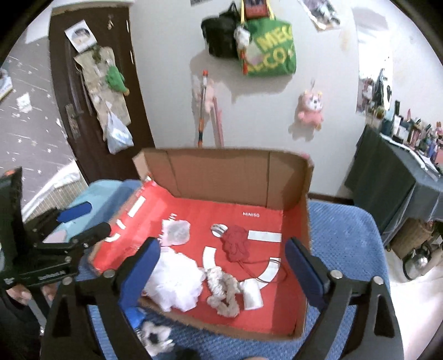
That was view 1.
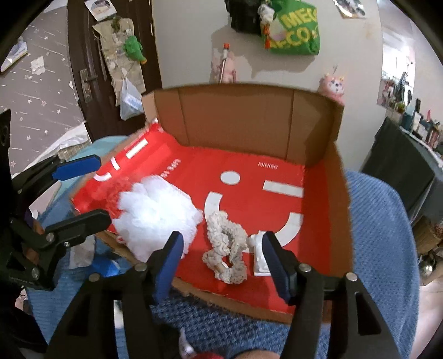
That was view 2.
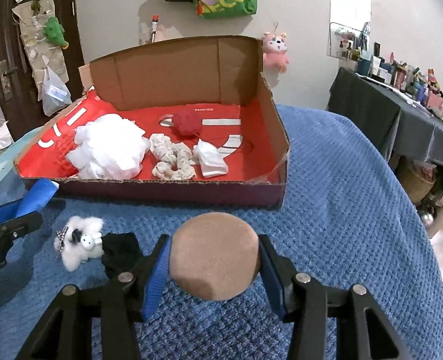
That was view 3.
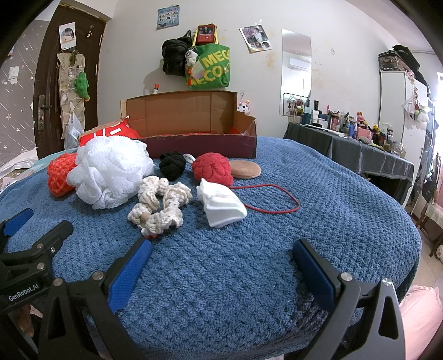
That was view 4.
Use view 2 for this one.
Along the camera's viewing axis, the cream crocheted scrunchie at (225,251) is 0.16 metres out.
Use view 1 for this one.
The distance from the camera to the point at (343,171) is 1.09 metres.
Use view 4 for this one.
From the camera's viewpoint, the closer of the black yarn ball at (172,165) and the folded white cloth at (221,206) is the folded white cloth.
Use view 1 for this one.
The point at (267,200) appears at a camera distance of 0.34 metres.
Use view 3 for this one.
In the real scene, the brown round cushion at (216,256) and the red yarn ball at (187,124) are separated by 0.21 metres, point to point.
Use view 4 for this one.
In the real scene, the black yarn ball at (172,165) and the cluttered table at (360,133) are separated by 1.59 metres, point to point.
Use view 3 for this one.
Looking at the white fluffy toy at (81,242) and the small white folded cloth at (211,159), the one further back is the small white folded cloth.
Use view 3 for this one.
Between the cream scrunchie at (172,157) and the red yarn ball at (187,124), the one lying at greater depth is the red yarn ball.
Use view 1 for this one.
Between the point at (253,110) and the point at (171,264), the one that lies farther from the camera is the point at (253,110).
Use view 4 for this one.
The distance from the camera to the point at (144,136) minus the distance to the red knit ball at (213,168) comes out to 0.31 metres.
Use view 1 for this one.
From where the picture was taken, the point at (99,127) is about 0.96 metres away.
